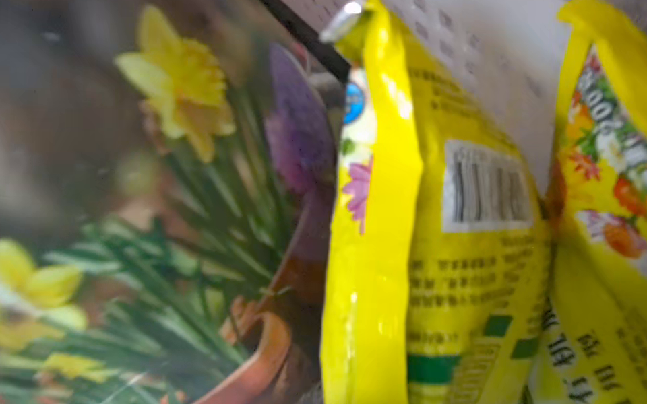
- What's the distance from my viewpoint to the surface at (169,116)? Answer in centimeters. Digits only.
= 8.7
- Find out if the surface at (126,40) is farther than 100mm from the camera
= Nope
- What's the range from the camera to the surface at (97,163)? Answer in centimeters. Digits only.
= 8.2
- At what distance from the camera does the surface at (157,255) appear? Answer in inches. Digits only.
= 3.6
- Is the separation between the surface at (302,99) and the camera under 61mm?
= Nope
